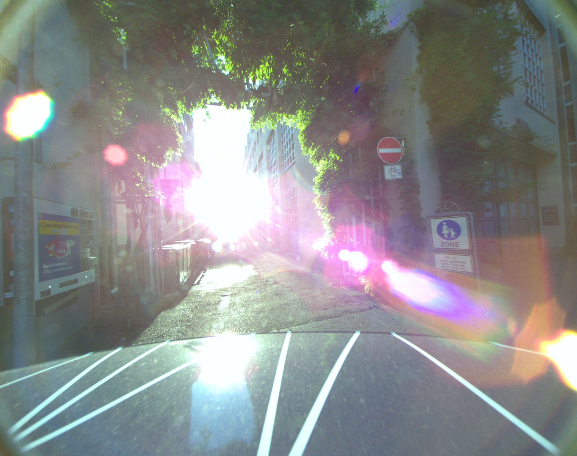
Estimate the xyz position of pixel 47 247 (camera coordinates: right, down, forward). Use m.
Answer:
(-2.66, 0.19, 2.23)

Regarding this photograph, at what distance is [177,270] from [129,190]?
9.26 feet

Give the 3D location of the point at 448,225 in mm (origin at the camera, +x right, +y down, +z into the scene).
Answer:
(2816, -77, 3589)

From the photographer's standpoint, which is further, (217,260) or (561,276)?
(217,260)

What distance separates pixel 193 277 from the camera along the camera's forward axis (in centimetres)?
816

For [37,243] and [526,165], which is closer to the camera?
[37,243]

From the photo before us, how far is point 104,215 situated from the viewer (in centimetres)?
353

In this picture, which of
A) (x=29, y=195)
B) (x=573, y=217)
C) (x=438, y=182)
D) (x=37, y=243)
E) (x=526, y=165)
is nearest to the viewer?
(x=37, y=243)

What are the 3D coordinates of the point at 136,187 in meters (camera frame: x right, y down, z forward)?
(-2.86, -0.80, 3.78)

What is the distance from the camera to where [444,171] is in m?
4.58

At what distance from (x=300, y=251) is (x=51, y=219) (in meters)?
9.79

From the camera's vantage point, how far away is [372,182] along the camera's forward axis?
4691mm

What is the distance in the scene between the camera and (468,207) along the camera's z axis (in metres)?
4.46

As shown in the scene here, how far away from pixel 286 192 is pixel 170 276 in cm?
1043

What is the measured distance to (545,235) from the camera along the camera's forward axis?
31.2 ft

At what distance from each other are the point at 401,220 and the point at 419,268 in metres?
1.13

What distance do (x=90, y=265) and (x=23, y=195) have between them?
126 centimetres

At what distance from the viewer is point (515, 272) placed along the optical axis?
685 centimetres

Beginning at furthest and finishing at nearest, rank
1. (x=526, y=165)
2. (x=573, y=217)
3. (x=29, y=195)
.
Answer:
1. (x=573, y=217)
2. (x=526, y=165)
3. (x=29, y=195)

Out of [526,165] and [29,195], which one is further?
[526,165]

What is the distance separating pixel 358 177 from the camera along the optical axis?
4733mm

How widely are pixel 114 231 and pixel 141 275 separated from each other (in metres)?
1.22

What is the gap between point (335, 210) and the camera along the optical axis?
502 centimetres
